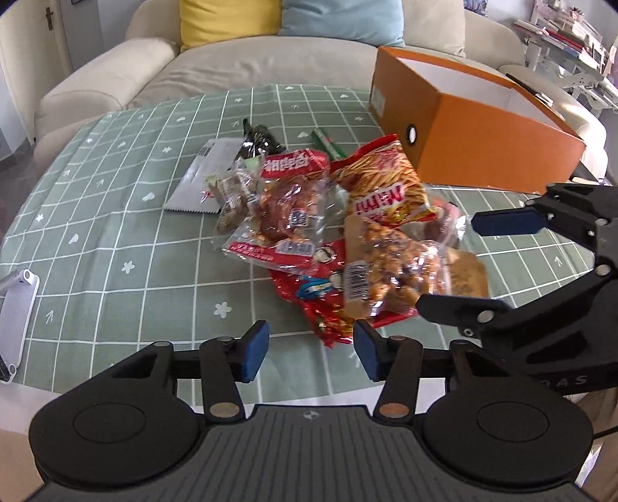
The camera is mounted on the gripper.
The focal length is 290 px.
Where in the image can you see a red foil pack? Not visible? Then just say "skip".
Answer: <321, 305>
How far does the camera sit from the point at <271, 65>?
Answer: Approximately 21.4 inches
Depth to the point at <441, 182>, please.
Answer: Approximately 12.3 inches
